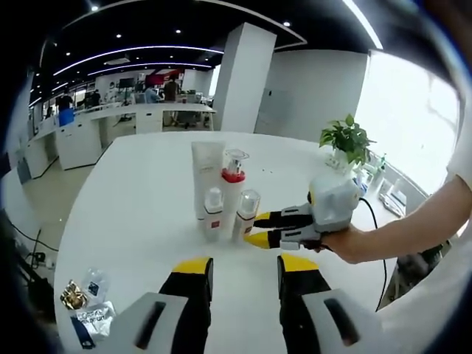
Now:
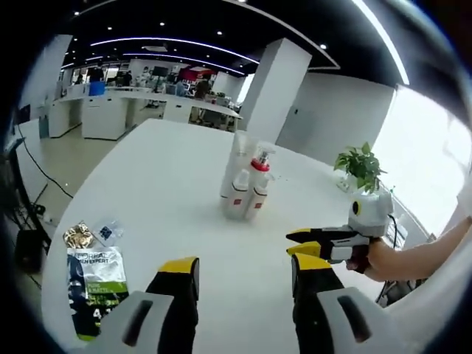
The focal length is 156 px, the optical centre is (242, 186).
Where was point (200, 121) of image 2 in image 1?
[175, 123]
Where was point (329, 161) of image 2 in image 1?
[313, 139]
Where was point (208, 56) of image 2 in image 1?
[171, 56]
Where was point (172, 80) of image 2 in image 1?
[141, 89]
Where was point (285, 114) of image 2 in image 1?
[259, 99]
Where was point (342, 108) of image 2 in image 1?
[316, 82]
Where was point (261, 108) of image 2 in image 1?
[233, 98]
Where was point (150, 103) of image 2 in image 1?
[123, 117]
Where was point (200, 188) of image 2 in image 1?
[176, 210]
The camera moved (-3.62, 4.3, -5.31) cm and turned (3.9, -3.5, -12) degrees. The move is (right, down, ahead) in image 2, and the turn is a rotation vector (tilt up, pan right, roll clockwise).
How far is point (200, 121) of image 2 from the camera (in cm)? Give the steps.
Match in image 1: (175, 123)
Lens distortion: too large to triangulate
Depth ≈ 310.3 cm
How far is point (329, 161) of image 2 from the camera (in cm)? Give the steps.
Match in image 1: (313, 139)
Lens distortion: too large to triangulate
Depth ≈ 248.2 cm
